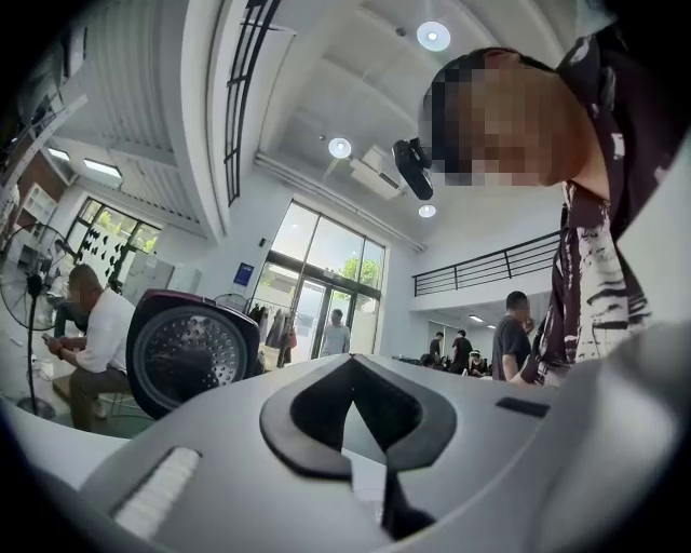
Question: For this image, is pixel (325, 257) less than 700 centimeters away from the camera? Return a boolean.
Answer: true

